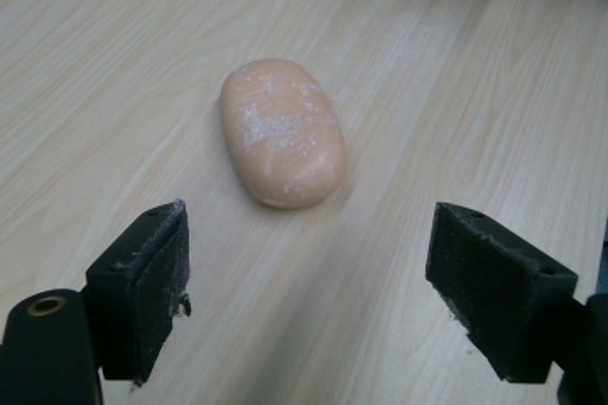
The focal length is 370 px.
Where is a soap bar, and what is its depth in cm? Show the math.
Location: (282, 132)
Edges: (231, 150), (333, 116)
Size in pixels = sqrt((333 - 231)^2 + (150 - 116)^2) = 108 px
Physical size: about 5.5 cm
Depth = focal length * physical size / size in pixels = 370 * 5.5 / 108 = 18.8 cm
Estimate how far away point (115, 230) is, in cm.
18.4
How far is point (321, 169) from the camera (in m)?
0.174
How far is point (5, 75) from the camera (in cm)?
23.2
